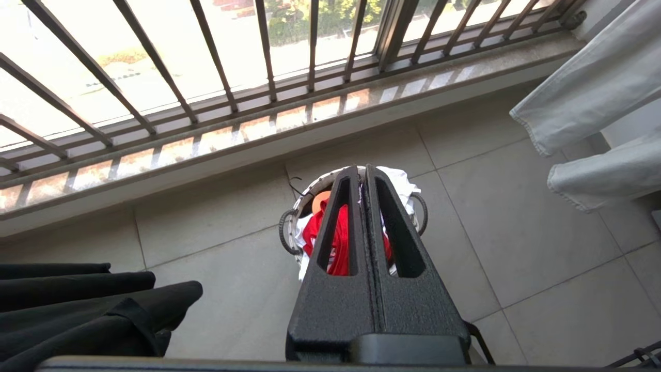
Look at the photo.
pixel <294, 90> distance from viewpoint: 1.15 m
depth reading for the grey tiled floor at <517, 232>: 1.41 m
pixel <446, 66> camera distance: 1.29 m
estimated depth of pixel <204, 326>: 1.22 m
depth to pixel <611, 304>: 1.35 m
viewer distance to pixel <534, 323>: 1.31 m
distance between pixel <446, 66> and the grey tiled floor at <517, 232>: 0.75 m
